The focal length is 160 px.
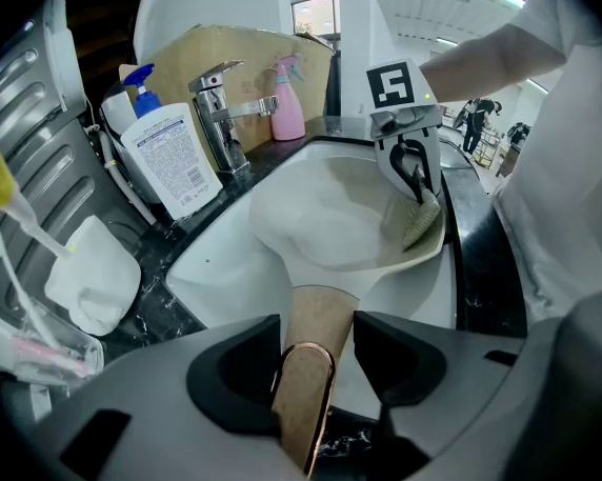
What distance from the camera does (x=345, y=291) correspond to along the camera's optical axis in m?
0.124

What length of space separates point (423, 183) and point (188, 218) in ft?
1.140

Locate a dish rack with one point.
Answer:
(38, 152)

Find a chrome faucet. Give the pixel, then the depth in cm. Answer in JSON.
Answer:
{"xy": [222, 114], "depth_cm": 18.6}

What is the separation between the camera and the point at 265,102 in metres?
0.159

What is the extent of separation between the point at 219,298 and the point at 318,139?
0.421 meters

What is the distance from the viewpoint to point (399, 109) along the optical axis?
14.4 centimetres

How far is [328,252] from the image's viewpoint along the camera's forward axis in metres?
0.267

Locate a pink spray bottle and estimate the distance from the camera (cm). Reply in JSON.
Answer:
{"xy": [286, 105], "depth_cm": 31.1}

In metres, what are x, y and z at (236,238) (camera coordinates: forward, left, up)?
(0.240, 0.101, 0.003)

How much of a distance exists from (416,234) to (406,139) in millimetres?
136

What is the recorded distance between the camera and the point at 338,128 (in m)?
0.410

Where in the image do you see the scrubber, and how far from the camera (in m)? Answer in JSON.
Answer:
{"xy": [422, 221], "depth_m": 0.174}

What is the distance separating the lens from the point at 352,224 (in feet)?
0.985

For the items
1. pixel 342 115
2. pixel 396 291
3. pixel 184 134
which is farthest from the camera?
pixel 342 115

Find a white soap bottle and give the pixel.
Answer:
(168, 156)

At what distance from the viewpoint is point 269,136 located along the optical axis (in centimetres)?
38.0

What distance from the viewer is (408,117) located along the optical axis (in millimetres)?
149

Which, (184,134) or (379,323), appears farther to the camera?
(184,134)

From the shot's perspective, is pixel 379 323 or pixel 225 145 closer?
pixel 379 323

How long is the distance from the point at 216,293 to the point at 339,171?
32.3 cm

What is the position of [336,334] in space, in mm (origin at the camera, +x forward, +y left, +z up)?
(93, -22, -61)
